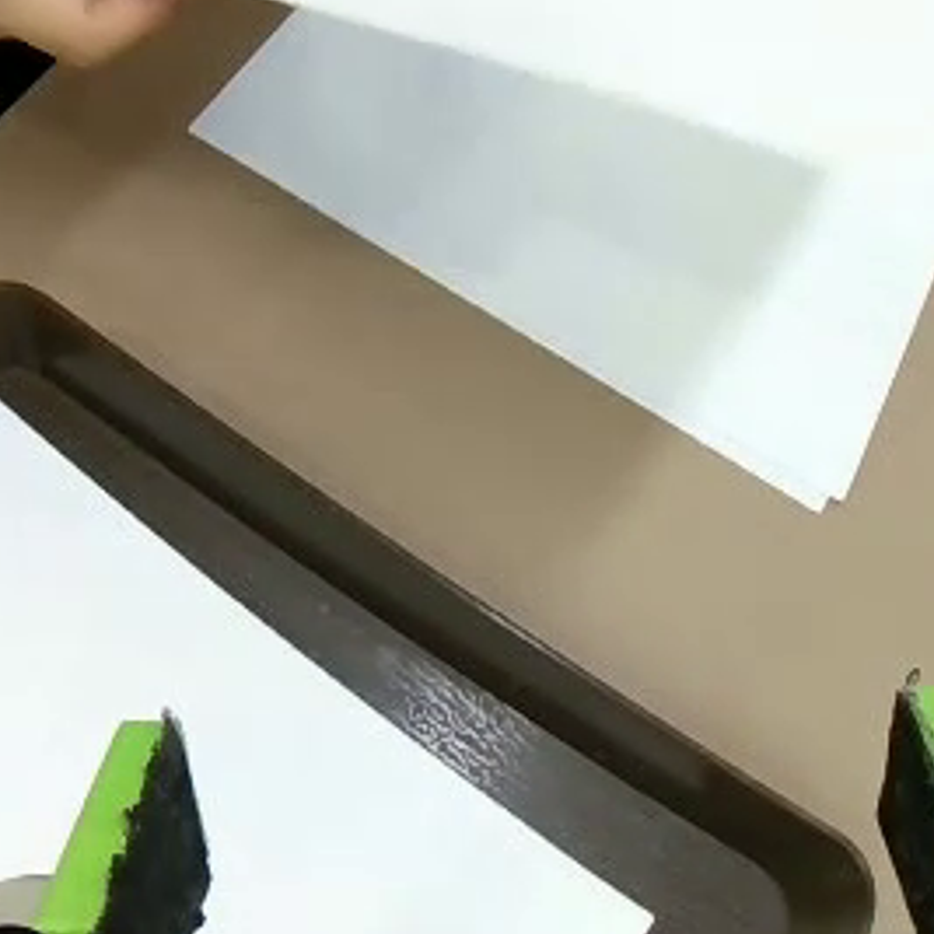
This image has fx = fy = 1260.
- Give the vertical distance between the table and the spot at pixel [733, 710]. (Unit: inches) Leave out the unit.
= 0.0
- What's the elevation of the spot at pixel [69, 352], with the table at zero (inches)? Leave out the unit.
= 0.7
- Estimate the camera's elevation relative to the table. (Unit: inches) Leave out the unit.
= 17.1
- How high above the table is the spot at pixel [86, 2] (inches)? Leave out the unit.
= 4.7
